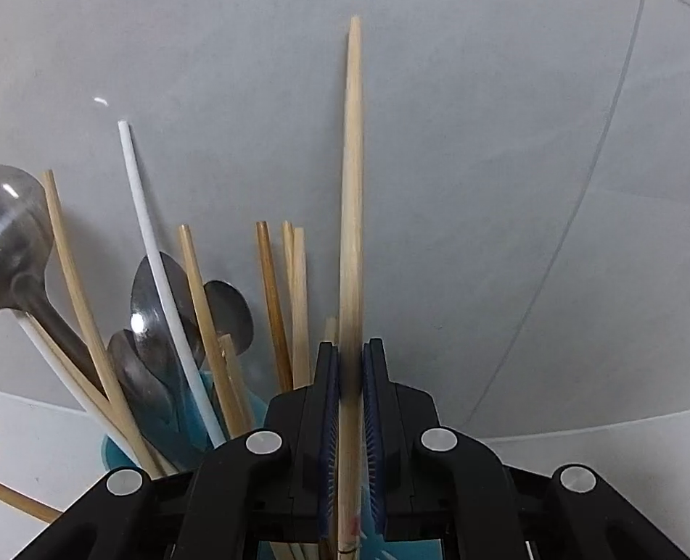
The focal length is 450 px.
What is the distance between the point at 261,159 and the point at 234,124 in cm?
2.0

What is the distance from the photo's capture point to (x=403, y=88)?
164 mm

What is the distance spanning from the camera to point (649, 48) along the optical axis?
147 mm

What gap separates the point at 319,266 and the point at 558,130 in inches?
5.19

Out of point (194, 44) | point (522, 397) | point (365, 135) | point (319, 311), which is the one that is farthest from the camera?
point (522, 397)

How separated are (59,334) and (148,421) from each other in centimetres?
6.2

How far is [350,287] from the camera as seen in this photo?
135 mm

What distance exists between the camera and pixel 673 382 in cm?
32.6

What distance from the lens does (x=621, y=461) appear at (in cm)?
33.2

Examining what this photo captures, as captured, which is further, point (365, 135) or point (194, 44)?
point (365, 135)

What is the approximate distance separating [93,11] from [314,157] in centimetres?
11.4

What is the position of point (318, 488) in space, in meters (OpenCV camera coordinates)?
(-0.005, 0.036, 0.070)

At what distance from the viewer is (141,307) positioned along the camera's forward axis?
0.632 feet

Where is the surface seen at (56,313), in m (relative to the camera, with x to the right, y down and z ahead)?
(-0.111, 0.015, 0.147)

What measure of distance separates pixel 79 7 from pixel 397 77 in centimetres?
13.5

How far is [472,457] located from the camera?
0.07 m

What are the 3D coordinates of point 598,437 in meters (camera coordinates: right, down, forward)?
(0.236, 0.151, 0.353)

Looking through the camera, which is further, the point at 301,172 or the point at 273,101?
the point at 301,172

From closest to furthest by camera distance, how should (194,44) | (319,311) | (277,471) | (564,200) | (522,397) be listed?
(277,471), (194,44), (564,200), (319,311), (522,397)

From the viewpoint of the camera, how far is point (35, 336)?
0.470 feet

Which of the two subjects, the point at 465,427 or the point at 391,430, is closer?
the point at 391,430

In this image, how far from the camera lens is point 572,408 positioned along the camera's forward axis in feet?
1.08

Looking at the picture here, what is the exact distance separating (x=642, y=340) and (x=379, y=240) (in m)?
0.23
